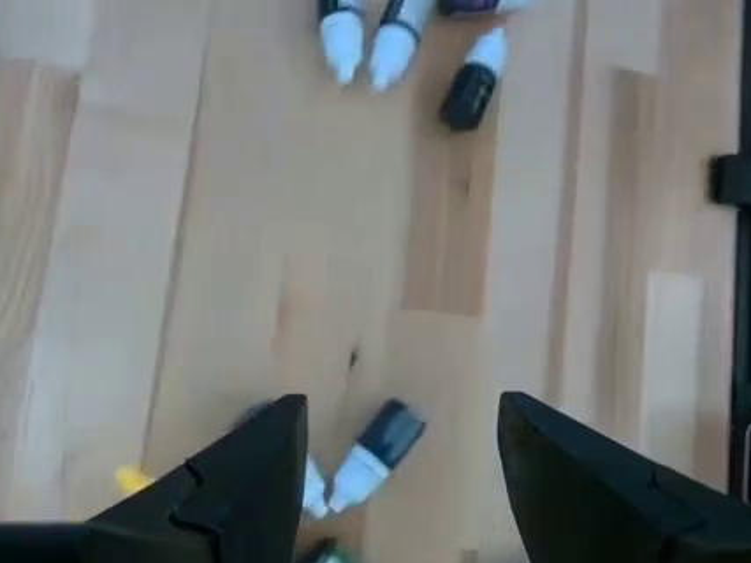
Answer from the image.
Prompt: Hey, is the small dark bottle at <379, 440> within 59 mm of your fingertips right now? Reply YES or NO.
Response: NO

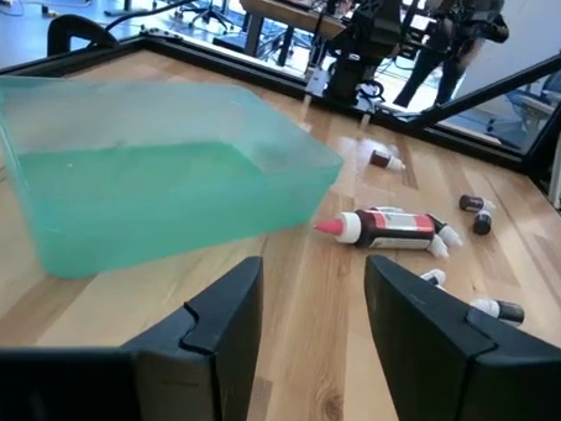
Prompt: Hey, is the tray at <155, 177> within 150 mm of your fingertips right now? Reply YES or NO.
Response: NO

